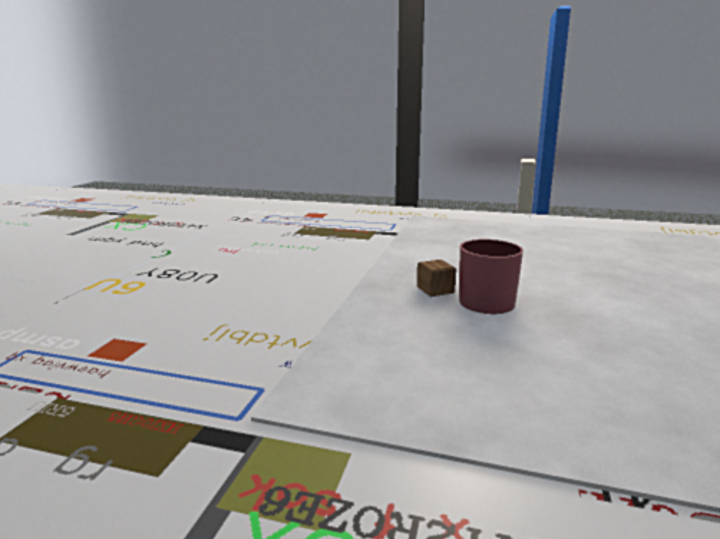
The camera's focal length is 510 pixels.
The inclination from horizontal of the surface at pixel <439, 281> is 90°.
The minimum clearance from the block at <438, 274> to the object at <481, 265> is 0.005 metres.
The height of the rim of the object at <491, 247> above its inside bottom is 0.042 metres.
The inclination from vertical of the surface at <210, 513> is 90°.
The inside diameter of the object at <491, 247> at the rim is 0.042 metres.
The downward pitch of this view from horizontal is 20°.
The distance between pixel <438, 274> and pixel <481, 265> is 0.044 metres.
